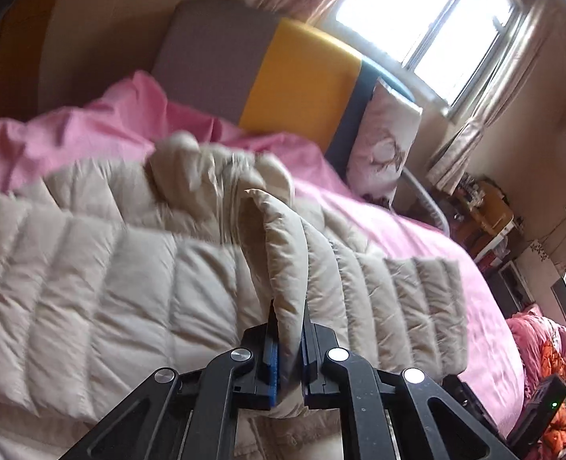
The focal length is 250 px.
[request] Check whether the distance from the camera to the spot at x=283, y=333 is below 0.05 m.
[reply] No.
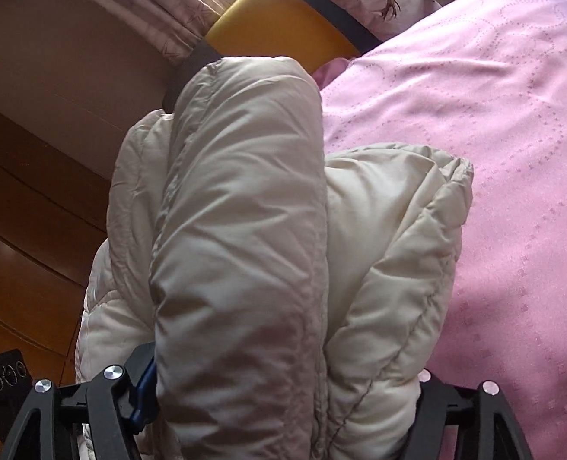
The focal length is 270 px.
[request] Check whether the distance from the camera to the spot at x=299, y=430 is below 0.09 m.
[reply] Yes.
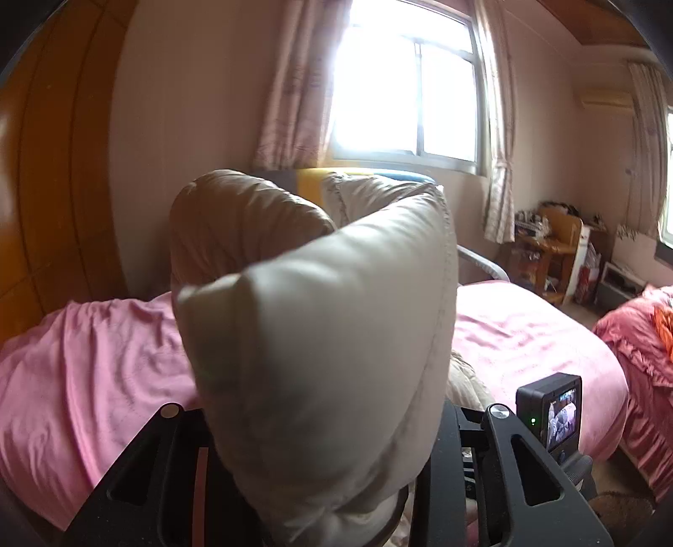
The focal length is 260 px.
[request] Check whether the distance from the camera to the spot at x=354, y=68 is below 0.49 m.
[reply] No.
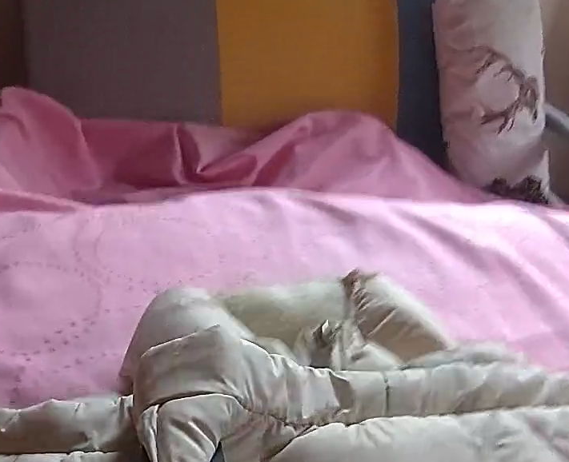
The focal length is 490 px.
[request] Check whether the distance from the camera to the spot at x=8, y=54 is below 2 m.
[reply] Yes.
